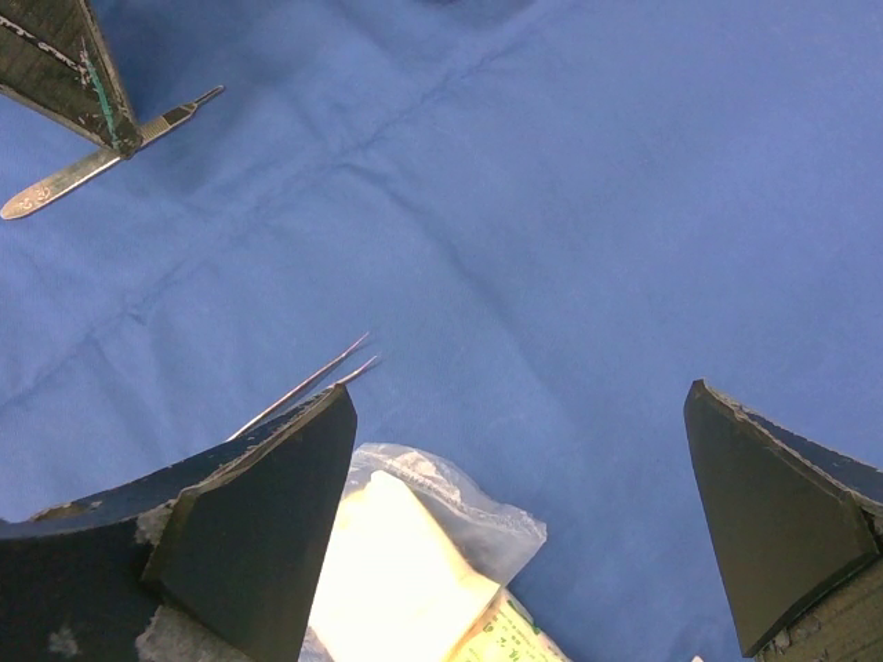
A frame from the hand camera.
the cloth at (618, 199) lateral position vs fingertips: right 5 cm
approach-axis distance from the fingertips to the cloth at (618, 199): 18 cm
